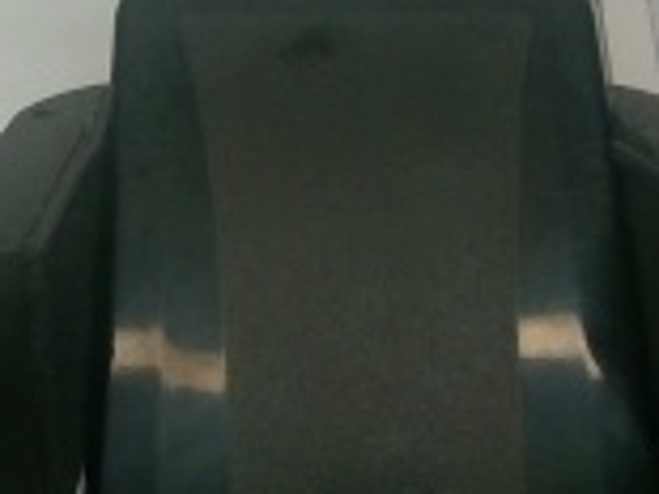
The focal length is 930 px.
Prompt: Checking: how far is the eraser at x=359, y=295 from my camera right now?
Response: 3.1 in from the camera.

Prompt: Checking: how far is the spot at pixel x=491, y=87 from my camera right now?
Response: 3.4 in from the camera.

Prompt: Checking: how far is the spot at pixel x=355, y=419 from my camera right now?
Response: 2.9 in from the camera.

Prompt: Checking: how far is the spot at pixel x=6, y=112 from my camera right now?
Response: 4.8 in from the camera.

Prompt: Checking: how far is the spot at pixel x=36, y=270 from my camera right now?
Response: 2.7 in from the camera.

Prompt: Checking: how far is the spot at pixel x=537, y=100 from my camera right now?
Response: 3.5 in from the camera.

